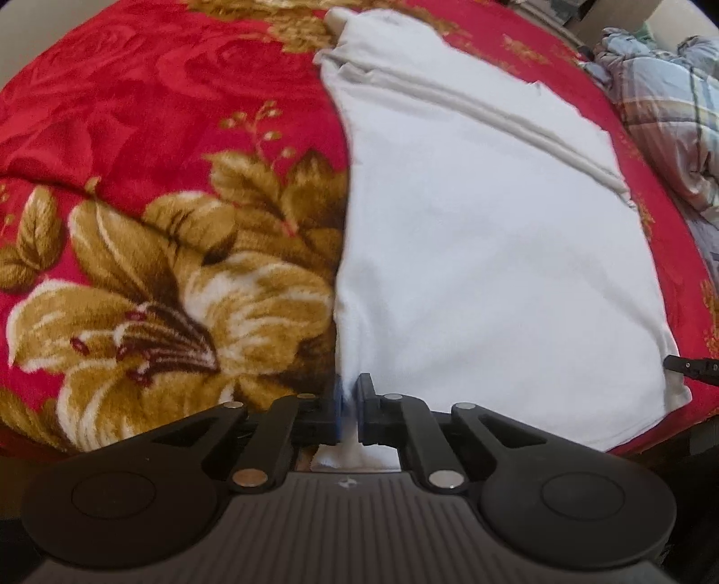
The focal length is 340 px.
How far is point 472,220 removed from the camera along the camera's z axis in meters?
0.23

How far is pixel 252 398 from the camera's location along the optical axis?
6.09 inches

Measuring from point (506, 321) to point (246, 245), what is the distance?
166 millimetres

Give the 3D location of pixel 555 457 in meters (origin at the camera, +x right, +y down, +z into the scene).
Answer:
(0.047, 0.036, 0.060)

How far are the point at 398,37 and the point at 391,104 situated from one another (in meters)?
0.17

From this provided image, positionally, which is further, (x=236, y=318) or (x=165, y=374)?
(x=236, y=318)

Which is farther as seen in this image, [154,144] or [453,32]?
[453,32]

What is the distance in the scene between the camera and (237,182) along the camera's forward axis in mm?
191

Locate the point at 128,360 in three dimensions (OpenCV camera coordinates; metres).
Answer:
(-0.112, 0.030, 0.140)

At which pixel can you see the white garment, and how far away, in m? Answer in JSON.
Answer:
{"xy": [485, 251], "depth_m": 0.216}

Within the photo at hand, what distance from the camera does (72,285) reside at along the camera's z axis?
0.14 metres

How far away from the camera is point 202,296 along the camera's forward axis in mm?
164

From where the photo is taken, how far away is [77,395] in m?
0.12

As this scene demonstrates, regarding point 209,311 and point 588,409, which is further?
point 588,409

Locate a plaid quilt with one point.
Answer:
(669, 103)

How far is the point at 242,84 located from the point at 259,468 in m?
0.28

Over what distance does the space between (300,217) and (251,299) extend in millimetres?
60

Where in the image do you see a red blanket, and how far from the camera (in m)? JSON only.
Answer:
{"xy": [157, 112], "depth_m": 0.194}

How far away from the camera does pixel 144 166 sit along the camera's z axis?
17.5 centimetres

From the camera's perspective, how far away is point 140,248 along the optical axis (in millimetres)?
161
